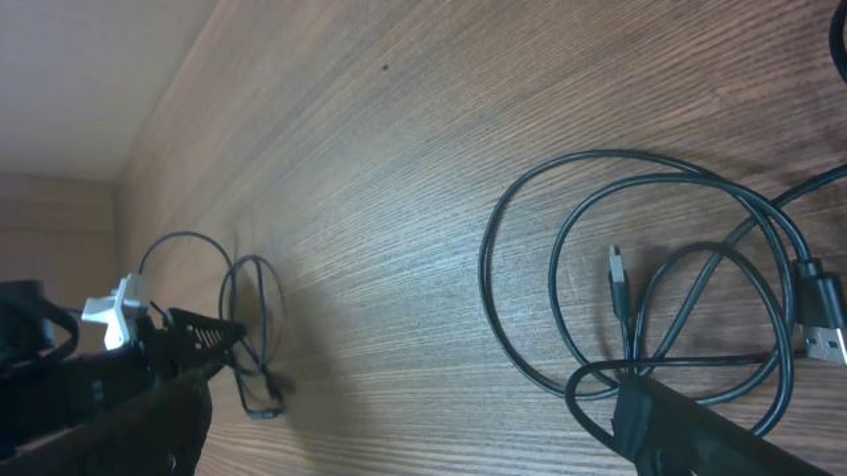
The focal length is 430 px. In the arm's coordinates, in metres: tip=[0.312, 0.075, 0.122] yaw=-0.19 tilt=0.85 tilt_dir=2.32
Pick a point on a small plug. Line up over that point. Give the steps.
Small plug: at (822, 306)
Spot straight below the gripper: (617, 323)
Gap right in the image: about 0.067 m
Gap up in the image: about 0.015 m
Image right, in the arm's axes = (cos(yaw), sin(yaw)) = (cos(-0.19), sin(-0.19)) = (0.982, -0.189)
Image up, in the arm's axes = (-sin(yaw), cos(yaw)) = (0.189, 0.982)
Move = gap right * image right + gap up * image up = 0.067 * (0.982, -0.189) + 0.015 * (0.189, 0.982) = (0.069, 0.002) m
Goal = tip + move = (0.312, 0.075) + (0.069, 0.002) = (0.381, 0.077) m
Distance to move = sqrt(0.069^2 + 0.002^2) = 0.069 m
Already lined up (within 0.02 m)? 0.069 >= 0.02, so no
